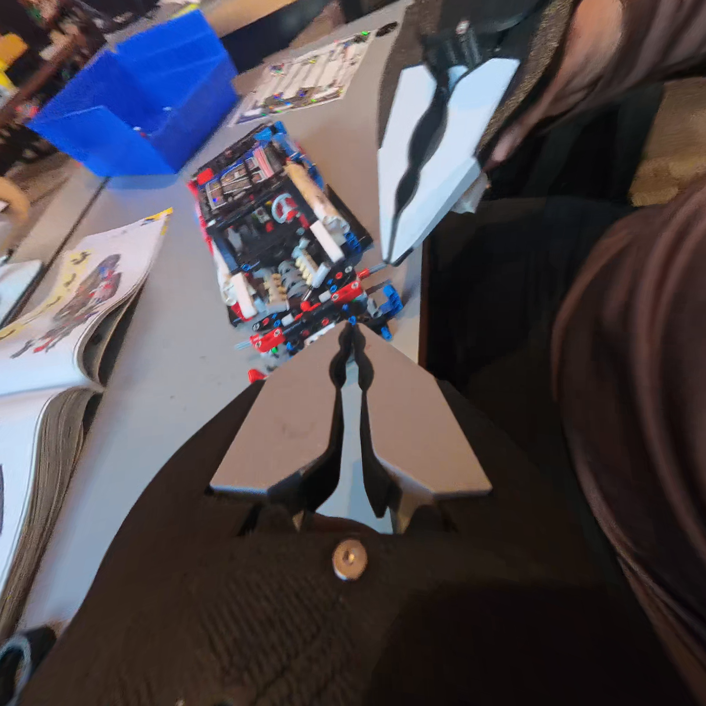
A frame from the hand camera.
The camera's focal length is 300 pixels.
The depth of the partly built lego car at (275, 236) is 22 cm.
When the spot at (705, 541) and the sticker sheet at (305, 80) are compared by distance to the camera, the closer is the spot at (705, 541).
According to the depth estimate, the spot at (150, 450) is 24 cm from the camera.
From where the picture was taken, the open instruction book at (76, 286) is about 40 cm away.
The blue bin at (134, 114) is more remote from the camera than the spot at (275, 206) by 37 cm.
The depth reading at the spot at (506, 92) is 14 cm.
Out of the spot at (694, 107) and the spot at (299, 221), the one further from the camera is the spot at (694, 107).
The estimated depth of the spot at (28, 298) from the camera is 45 cm.
